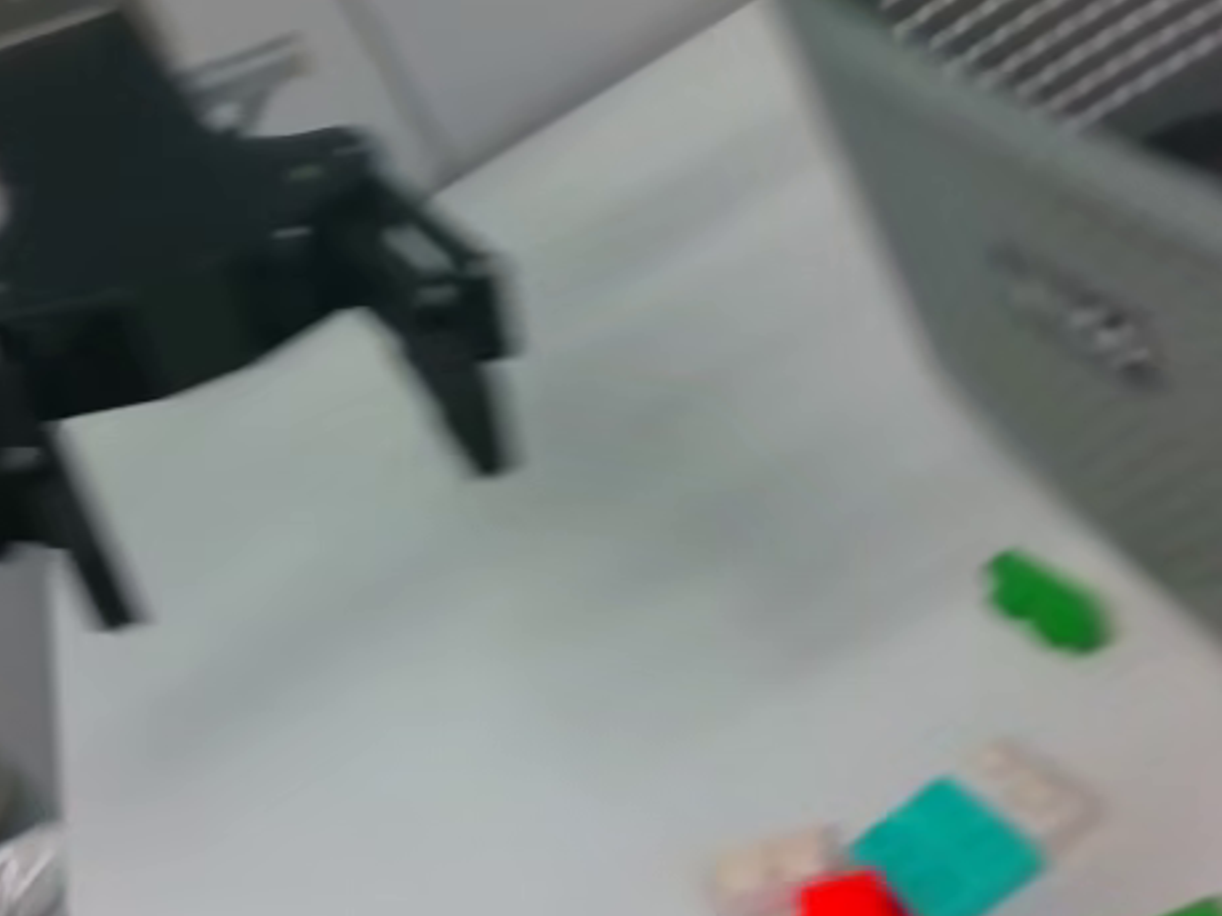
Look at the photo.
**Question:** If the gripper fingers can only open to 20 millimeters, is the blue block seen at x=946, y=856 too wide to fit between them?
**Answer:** Yep

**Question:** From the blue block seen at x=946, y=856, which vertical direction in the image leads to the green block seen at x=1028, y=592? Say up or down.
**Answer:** Up

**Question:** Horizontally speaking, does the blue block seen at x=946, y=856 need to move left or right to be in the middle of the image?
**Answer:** Left

